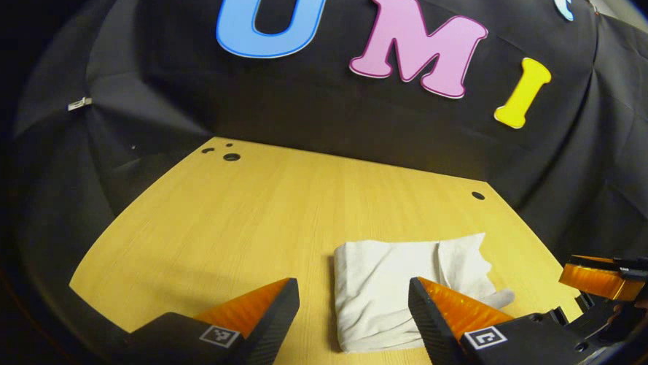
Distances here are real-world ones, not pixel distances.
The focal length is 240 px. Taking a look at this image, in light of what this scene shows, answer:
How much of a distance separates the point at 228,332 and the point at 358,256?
323 millimetres

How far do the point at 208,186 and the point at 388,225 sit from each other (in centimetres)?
48.6

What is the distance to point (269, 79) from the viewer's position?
608mm

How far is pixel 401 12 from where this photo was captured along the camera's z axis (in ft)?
1.342

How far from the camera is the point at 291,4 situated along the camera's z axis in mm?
426

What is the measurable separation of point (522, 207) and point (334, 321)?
3.782 feet

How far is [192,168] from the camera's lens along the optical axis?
0.641 m

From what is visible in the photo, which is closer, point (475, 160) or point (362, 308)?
point (362, 308)

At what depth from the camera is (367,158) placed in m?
0.826

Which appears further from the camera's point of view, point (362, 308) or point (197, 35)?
point (197, 35)

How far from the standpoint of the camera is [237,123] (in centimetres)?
75.2

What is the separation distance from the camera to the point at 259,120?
73.7 cm

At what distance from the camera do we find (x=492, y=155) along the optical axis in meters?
0.745

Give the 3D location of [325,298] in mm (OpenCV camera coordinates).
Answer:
(-4, 223, 351)

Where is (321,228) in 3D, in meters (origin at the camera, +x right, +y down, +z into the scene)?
(-0.008, 0.116, 0.516)

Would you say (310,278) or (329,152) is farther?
(329,152)

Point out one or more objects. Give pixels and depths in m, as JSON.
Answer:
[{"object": "desk", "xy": [218, 224], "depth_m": 0.467}]

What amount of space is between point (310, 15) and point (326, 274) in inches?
26.34
